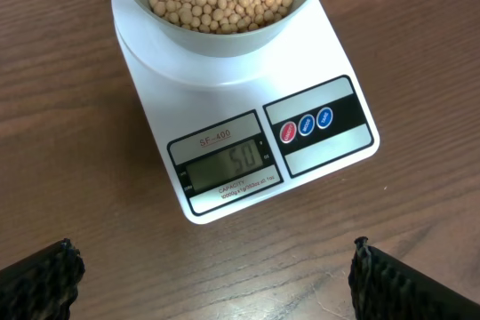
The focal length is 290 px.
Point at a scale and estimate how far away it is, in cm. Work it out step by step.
Position in the image: (260, 120)
Opposite edges: (146, 116), (339, 42)
Size in pixels = √((339 - 146)² + (116 - 42)²) = 207 px
Real size ≈ 15.1 cm
Depth = focal length · real size / size in pixels = 290 · 15.1 / 207 = 21.2 cm
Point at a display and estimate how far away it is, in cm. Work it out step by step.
Position in the image: (236, 160)
Opposite edges: (190, 179), (258, 151)
Size in pixels = √((258 - 190)² + (179 - 151)²) = 74 px
Real size ≈ 5.1 cm
Depth = focal length · real size / size in pixels = 290 · 5.1 / 74 = 20.0 cm
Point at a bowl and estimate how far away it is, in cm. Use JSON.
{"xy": [222, 45], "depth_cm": 17.1}
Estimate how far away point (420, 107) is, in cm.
23.1
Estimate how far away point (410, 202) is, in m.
0.220
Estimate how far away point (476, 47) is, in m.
0.239
